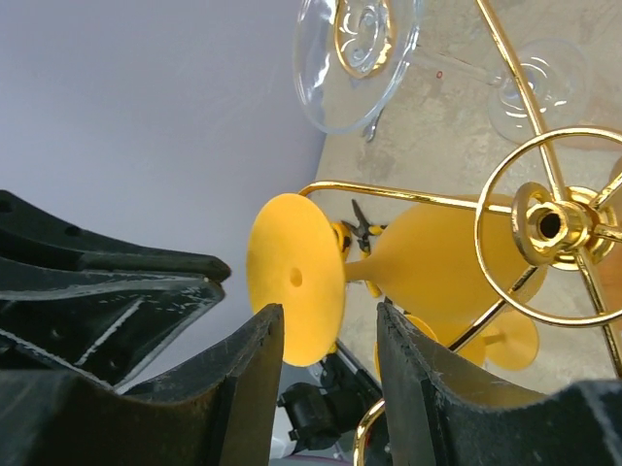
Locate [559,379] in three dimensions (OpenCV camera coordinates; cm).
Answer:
(25.4, 15.0, 41.4)

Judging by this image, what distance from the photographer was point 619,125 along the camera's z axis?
0.374 metres

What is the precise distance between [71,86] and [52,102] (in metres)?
0.030

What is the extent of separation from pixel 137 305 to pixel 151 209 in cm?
51.1

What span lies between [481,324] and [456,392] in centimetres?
8.0

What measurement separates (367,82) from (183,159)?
55.5 cm

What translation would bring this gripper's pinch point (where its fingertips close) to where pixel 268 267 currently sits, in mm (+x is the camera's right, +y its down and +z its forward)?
(-26, -12, 52)

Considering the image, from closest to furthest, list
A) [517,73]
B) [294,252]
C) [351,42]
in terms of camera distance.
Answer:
[517,73]
[351,42]
[294,252]

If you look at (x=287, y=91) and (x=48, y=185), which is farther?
(x=287, y=91)

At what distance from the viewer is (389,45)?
14.8cm

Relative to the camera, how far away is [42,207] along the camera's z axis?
596 mm

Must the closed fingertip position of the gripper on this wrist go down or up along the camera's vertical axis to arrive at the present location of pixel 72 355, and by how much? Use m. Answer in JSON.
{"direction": "down", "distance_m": 0.029}

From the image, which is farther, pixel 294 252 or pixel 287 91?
pixel 287 91

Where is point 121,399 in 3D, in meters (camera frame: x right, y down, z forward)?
(-0.019, 0.016, 0.042)

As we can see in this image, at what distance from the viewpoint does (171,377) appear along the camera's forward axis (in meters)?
0.082

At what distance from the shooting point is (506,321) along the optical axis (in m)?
0.458

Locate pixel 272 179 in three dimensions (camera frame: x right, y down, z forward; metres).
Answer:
(-0.067, -0.095, 0.753)

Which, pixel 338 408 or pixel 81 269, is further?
pixel 338 408

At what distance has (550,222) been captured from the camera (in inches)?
4.41

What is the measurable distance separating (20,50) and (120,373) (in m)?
0.487

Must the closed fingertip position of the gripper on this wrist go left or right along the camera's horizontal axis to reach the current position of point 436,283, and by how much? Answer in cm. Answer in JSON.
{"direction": "right", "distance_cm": 5.5}

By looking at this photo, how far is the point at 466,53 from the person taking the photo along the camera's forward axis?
1.691ft

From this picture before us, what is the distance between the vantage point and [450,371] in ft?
0.270

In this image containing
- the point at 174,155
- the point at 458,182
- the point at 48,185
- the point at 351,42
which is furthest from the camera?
the point at 174,155

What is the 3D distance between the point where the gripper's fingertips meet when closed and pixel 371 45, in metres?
0.099

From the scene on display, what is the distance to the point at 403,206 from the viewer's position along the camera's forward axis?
1.951 ft

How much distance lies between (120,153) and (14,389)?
645 mm
